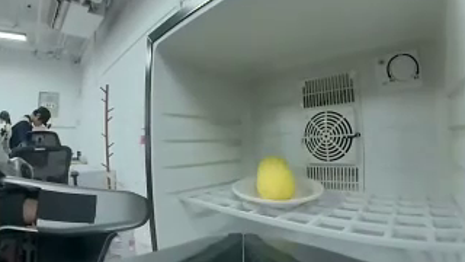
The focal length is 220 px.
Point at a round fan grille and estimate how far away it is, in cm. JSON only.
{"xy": [327, 136], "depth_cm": 33.1}
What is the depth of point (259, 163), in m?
0.425
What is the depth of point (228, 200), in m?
0.289
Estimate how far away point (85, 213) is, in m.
0.108
